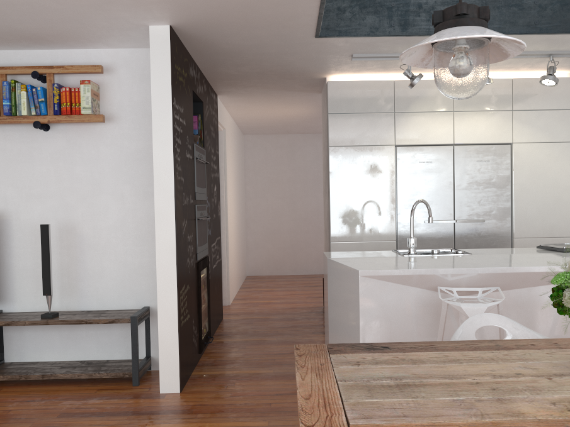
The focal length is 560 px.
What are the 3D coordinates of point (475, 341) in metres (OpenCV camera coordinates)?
(0.76, 0.51, 2.19)

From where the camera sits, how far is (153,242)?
4.37m

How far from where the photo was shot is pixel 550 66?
182 inches

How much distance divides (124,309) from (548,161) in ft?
13.4

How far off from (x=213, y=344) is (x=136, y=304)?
105cm

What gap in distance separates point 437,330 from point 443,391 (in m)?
1.96

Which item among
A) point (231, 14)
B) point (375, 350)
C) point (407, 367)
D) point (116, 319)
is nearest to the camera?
point (407, 367)

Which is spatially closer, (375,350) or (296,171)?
(375,350)

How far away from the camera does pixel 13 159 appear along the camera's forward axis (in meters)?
4.37

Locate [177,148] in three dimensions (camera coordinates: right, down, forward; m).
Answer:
(-0.75, -0.46, 3.94)

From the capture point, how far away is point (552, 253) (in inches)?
153

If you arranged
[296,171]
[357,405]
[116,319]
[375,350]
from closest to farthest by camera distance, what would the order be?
[357,405] → [375,350] → [116,319] → [296,171]

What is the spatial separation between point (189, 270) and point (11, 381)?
1.55 meters

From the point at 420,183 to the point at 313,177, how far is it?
184 inches

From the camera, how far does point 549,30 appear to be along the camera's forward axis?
407 centimetres

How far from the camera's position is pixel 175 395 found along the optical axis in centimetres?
380

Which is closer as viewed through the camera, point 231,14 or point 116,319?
point 231,14

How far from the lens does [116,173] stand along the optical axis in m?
4.36

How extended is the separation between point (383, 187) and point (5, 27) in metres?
3.35

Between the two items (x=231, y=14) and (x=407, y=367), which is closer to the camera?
(x=407, y=367)

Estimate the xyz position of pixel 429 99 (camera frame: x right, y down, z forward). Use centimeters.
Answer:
(138, -108, 530)

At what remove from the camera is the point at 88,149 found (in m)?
4.36

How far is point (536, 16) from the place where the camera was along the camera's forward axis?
406 centimetres
